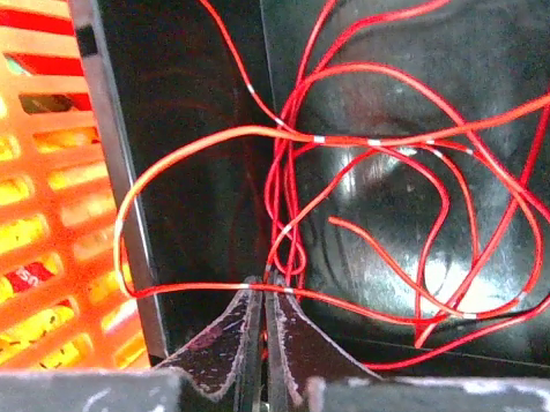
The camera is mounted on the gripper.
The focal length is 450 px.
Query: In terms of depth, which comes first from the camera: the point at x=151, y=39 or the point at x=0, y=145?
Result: The point at x=151, y=39, it seems.
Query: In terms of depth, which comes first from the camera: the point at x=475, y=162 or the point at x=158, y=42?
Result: The point at x=158, y=42, it seems.
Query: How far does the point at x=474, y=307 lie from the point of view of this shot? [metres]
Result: Depth: 0.154 m.
